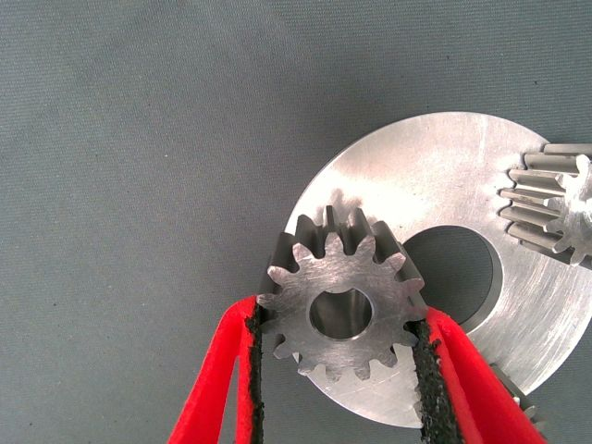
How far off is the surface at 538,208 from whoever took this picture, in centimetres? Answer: 11.2 centimetres
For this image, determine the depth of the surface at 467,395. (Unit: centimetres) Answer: 7.2 centimetres
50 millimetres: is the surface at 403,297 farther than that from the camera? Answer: yes
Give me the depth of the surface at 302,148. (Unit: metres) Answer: 0.133 metres
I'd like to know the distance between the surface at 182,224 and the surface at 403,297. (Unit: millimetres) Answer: 92 millimetres
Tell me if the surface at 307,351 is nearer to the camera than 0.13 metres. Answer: yes
